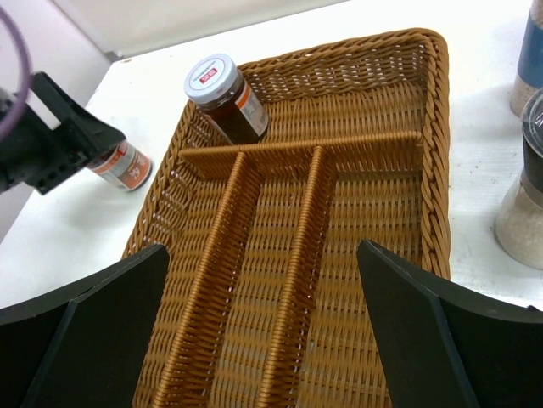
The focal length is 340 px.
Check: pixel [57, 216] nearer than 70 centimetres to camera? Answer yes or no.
yes
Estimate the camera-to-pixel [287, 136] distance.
Approximately 39.3 centimetres.
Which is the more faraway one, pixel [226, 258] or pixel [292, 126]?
I'd go with pixel [292, 126].
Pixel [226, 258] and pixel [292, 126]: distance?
Estimated: 17.8 centimetres.
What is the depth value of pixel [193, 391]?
Its depth is about 27.6 centimetres.
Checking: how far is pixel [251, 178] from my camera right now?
That's 35.2 centimetres.
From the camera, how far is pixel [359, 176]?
It's about 32.7 centimetres away.
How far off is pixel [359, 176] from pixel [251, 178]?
The distance is about 11.0 centimetres.
